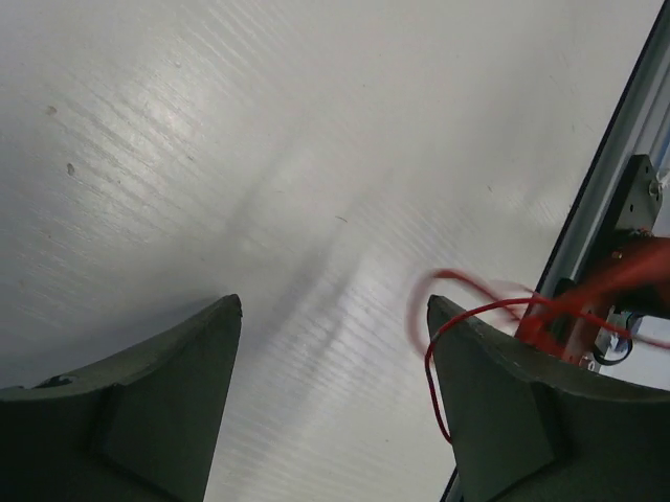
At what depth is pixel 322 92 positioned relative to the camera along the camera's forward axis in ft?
0.543

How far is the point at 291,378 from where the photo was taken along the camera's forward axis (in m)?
0.175

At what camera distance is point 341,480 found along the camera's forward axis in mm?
201

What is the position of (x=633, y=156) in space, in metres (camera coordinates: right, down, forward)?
(0.252, -0.086, 0.345)

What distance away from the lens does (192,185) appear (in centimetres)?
14.1

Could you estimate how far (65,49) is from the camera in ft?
0.379

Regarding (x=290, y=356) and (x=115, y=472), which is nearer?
(x=115, y=472)

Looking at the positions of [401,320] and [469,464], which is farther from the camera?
[401,320]

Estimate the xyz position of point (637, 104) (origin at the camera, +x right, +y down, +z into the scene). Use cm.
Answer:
(25.8, -13.2, 35.0)

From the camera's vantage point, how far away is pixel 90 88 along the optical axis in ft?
0.394

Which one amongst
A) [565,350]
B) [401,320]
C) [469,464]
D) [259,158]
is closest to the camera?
[469,464]

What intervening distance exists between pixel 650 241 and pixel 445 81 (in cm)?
22.7

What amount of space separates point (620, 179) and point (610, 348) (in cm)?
14.4

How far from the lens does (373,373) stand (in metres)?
0.203

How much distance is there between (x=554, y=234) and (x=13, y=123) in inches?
11.86

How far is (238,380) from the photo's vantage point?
0.528 feet

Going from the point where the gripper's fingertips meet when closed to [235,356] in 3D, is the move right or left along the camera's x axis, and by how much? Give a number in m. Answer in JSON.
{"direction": "left", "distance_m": 0.034}

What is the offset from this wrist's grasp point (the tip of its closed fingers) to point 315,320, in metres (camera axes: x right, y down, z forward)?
(-0.008, 0.010, 0.029)

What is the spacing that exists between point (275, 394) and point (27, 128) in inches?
4.96

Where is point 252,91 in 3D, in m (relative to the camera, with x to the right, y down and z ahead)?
(-0.031, -0.060, 0.149)

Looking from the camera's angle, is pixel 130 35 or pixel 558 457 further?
pixel 130 35

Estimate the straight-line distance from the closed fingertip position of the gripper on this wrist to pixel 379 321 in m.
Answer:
0.058

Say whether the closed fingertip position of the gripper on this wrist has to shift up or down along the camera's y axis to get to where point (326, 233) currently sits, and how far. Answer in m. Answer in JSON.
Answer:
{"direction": "up", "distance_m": 0.027}

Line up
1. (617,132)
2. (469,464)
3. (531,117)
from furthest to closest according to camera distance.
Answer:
(617,132) > (531,117) > (469,464)

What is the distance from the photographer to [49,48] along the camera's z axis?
11.3 cm

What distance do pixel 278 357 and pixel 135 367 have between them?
0.300ft

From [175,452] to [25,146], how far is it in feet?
0.305
